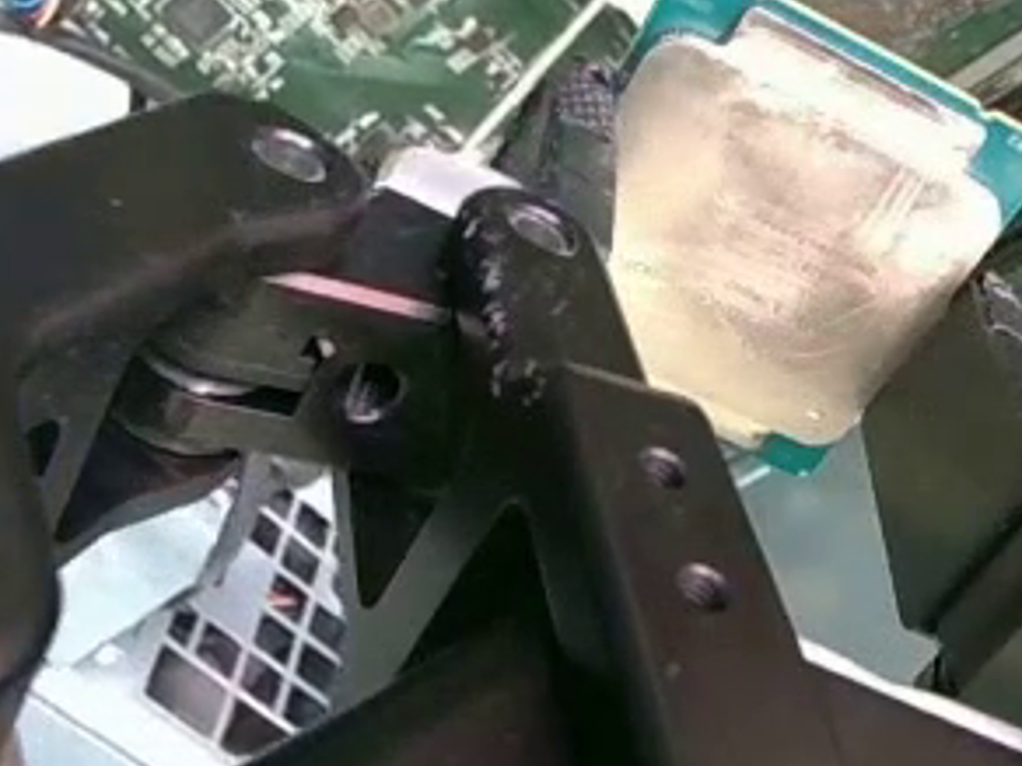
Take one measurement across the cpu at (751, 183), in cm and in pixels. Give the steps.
True size ≈ 4.4 cm
Edge pixels: (615, 79), (933, 324)
Size in pixels = √((933 - 615)² + (324 - 79)²) = 401 px
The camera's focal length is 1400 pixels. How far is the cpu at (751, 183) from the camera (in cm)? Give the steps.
Depth = focal length × true size / size in pixels = 1400 × 4.4 / 401 = 15.4 cm
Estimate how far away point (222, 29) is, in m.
0.285
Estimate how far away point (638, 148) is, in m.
0.142
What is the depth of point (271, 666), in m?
0.326
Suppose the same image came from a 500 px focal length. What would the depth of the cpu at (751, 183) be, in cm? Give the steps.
Depth = focal length × true size / size in pixels = 500 × 4.4 / 401 = 5.5 cm
